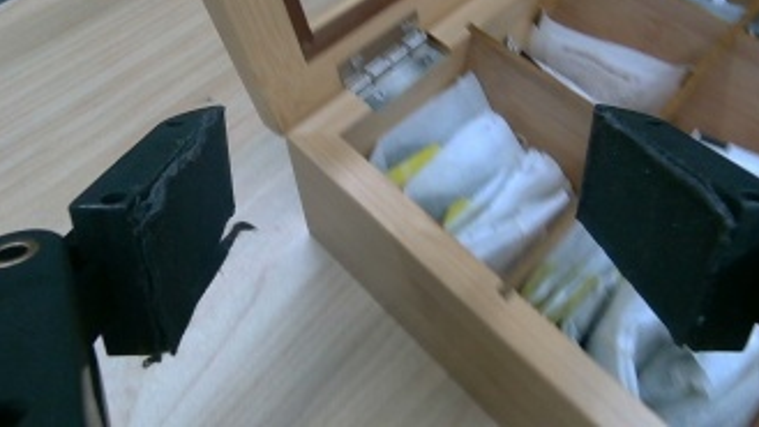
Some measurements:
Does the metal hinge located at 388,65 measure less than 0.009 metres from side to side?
no
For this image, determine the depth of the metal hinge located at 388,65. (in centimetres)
~17.6 centimetres
